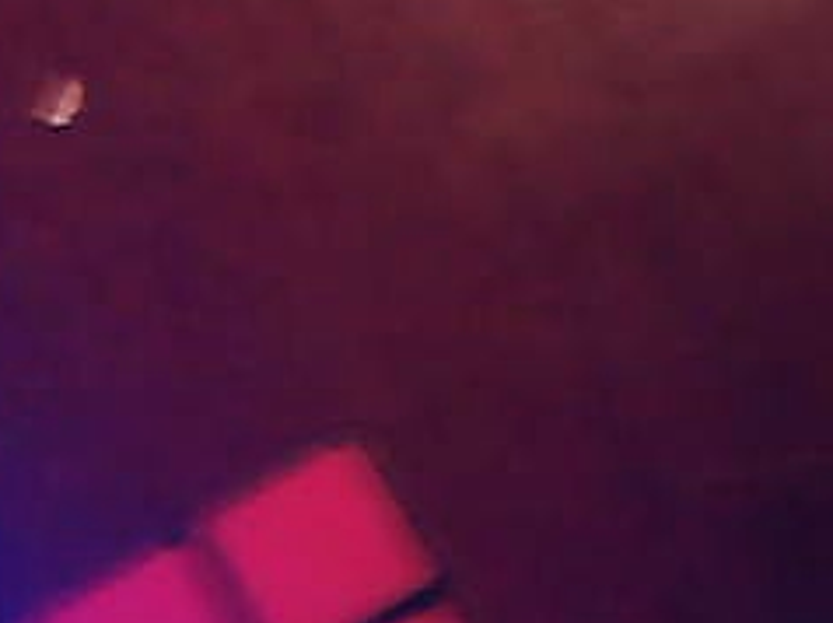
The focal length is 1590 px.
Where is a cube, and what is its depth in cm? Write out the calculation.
Pixel: (316, 544)
Edges: (246, 592), (397, 504)
Size in pixels = sqrt((397 - 246)^2 + (592 - 504)^2) = 175 px
Real size ≈ 1.7 cm
Distance = focal length * real size / size in pixels = 1590 * 1.7 / 175 = 15.4 cm
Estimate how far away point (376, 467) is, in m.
0.22
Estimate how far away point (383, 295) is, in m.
0.23
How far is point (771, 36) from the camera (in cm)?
23.8
